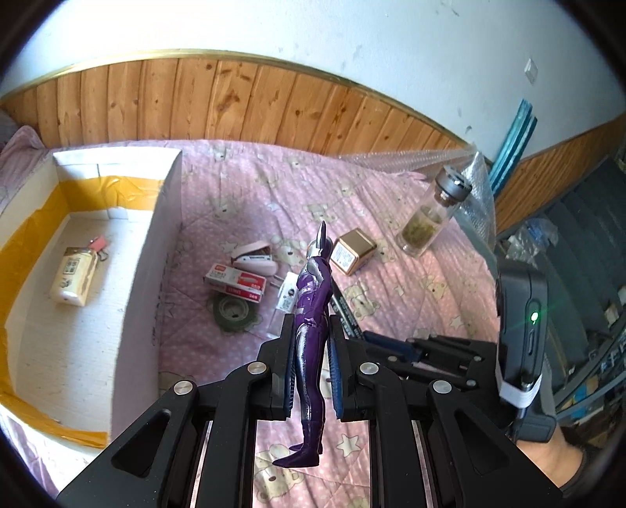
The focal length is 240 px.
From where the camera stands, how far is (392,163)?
682mm

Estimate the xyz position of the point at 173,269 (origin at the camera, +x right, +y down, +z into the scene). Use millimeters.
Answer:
(-172, 13, 271)

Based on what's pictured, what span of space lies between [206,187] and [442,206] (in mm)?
425

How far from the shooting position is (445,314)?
0.369 meters

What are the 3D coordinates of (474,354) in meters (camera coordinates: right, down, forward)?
(0.130, 0.076, 0.148)

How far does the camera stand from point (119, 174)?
229 mm

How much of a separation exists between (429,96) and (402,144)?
187mm

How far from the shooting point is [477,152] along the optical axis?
26.70 inches

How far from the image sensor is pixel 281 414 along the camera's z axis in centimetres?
6.5

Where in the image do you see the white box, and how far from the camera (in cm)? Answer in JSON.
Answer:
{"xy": [157, 250], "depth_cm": 18.8}

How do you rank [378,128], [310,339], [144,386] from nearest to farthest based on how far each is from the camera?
1. [310,339]
2. [144,386]
3. [378,128]

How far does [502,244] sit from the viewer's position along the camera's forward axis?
1255 millimetres

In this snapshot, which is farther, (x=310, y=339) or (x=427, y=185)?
(x=427, y=185)

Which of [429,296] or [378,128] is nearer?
[429,296]

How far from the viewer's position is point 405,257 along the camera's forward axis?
44.1 cm

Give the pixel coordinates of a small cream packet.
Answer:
(74, 279)

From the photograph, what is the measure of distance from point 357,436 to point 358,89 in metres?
0.682

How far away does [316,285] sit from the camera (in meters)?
0.111

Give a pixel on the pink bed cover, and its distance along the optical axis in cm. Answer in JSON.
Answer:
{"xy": [411, 281], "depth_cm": 39.7}

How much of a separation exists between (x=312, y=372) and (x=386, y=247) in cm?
37.9
